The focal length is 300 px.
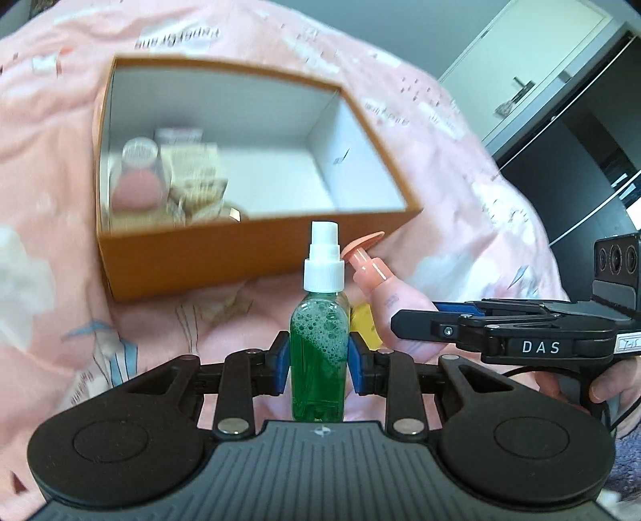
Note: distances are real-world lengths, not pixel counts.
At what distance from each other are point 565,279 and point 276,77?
2072 millimetres

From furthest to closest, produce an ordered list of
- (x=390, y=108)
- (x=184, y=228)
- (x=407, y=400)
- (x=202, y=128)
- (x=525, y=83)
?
1. (x=525, y=83)
2. (x=390, y=108)
3. (x=202, y=128)
4. (x=184, y=228)
5. (x=407, y=400)

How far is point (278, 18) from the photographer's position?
708 millimetres

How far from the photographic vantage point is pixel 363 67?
0.835 metres

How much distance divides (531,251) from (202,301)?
0.474 m

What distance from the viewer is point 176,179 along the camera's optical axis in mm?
260

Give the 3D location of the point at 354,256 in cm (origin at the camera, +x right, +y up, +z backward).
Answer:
(2.2, 0.7, -19.8)

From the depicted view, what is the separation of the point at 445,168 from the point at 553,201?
1.775 metres

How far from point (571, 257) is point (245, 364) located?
7.058 ft

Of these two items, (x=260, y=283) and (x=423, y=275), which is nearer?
(x=260, y=283)

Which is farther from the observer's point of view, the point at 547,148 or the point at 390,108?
the point at 547,148

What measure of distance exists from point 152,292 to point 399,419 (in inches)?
8.58

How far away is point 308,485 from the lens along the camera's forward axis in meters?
0.045

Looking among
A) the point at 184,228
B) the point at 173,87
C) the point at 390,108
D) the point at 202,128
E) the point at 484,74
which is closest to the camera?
the point at 184,228

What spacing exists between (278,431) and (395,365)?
4.7 cm

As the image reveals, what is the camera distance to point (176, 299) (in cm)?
23.6

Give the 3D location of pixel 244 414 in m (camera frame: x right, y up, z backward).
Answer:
(-0.019, -0.037, -0.066)

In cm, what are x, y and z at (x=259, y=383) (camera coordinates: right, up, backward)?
(-2.2, -4.1, -9.7)

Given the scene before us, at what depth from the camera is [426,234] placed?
13.77 inches

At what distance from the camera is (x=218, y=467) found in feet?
0.154

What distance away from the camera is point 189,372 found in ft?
0.269

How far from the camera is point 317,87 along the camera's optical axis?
1.110 feet

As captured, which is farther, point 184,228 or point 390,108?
point 390,108
